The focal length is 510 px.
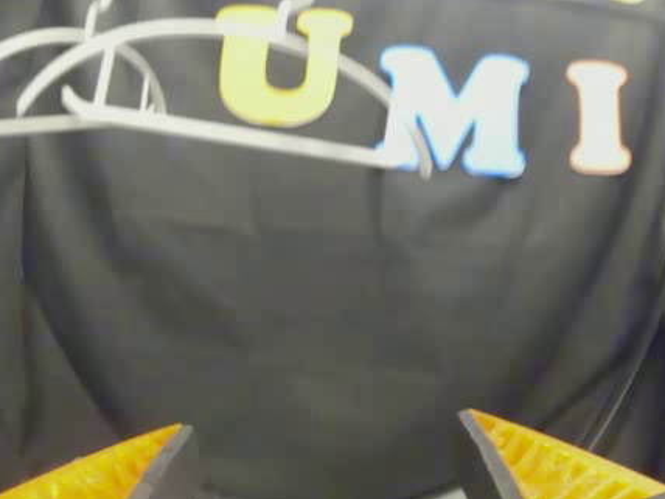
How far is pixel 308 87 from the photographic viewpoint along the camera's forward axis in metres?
1.16

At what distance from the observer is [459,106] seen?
3.712 feet

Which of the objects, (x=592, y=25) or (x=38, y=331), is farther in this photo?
(x=38, y=331)

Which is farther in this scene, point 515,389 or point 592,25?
point 515,389

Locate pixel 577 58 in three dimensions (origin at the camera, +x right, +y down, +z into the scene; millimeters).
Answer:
(639, -531, 1074)

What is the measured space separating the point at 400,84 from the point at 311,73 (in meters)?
0.22

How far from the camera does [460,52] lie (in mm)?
1107

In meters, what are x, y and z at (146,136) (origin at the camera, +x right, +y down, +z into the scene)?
(-0.463, -0.311, 1.143)

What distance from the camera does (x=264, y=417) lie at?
4.067ft

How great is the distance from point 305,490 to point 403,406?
16.72 inches

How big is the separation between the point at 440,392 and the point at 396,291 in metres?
0.35

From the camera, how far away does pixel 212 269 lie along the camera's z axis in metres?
1.18

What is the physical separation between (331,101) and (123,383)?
1.03 metres

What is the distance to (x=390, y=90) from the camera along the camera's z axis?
1.15 metres

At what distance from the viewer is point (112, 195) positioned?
45.78 inches

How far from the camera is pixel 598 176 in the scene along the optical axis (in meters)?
1.13

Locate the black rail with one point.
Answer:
(560, 0)
